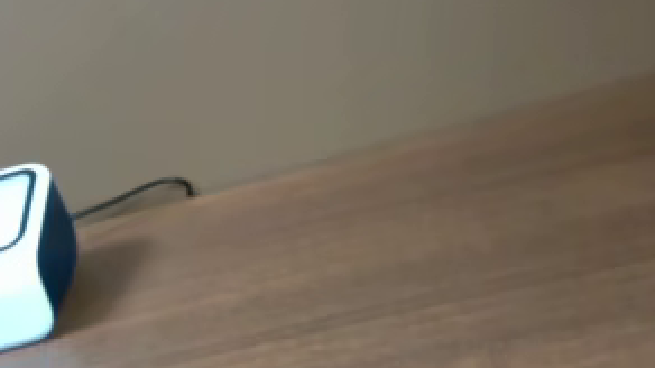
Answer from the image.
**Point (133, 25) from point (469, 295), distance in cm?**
around 34.0 centimeters

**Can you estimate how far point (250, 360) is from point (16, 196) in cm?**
around 23.0 centimeters

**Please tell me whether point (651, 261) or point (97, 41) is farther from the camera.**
point (97, 41)

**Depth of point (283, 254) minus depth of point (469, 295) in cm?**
around 9.3 centimeters

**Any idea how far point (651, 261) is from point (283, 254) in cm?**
around 23.6 centimeters

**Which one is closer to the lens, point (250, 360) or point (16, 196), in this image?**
point (250, 360)

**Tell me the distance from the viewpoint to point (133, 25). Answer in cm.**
around 57.4 centimeters

